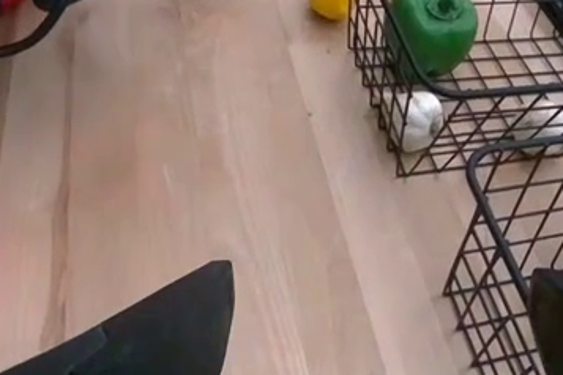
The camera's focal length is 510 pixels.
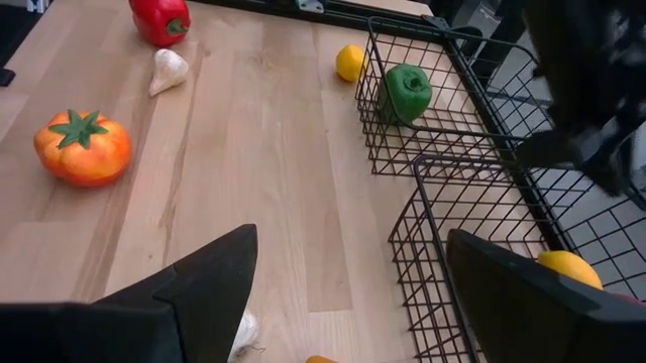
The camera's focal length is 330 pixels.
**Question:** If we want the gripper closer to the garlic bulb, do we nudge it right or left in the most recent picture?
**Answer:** left

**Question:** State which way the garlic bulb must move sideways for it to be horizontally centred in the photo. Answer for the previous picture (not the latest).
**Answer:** left

